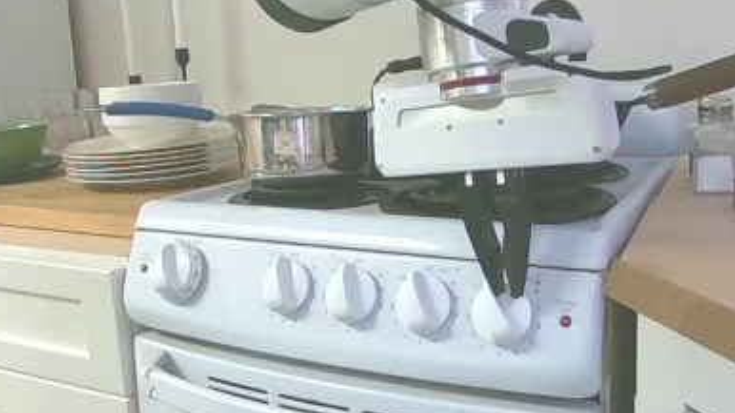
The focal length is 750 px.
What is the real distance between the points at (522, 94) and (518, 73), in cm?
2.0
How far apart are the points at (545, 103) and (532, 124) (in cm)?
1.8
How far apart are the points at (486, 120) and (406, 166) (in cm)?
8.3
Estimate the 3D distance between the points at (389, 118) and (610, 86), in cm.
17.8
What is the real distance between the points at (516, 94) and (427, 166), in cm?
9.7
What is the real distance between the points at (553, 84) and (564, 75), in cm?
1.5
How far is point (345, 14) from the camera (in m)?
0.553
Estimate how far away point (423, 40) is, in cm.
57.2
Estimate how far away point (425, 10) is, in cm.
58.0
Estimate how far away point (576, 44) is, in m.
0.524
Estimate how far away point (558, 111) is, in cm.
53.2
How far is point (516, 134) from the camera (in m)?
0.553
